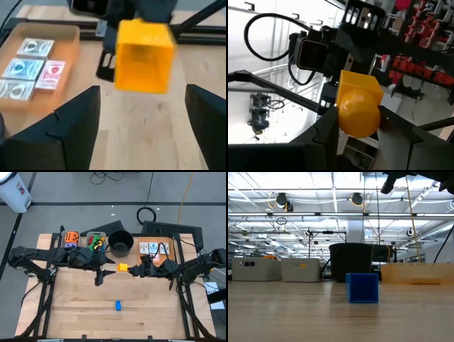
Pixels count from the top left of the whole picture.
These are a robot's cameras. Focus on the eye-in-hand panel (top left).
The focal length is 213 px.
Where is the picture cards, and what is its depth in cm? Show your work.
Location: (29, 69)
Edge pixels: (6, 67), (40, 70)
Size in the image = √((40 - 6)² + (70 - 67)²) = 34 px
True size ≈ 9.0 cm
Distance = focal length · true size / size in the image = 213 · 9.0 / 34 = 56.4 cm
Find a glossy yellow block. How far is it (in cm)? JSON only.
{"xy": [142, 56], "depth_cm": 11.7}
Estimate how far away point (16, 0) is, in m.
2.392
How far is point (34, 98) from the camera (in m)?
0.508
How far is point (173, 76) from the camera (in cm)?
56.1
